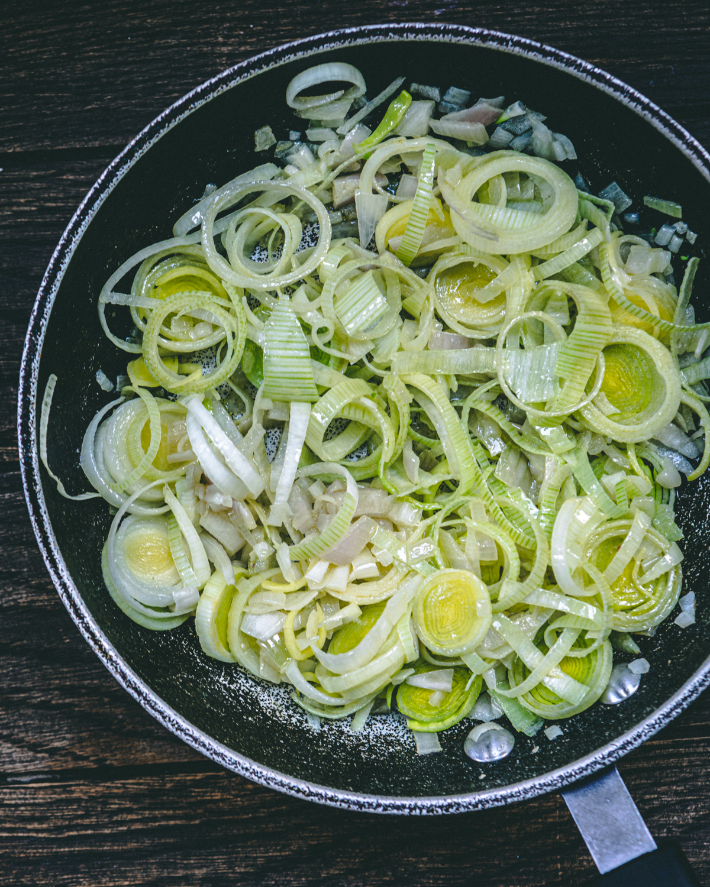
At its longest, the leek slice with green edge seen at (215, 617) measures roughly 3 centimeters.
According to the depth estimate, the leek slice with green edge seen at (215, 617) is 23 centimeters from the camera.
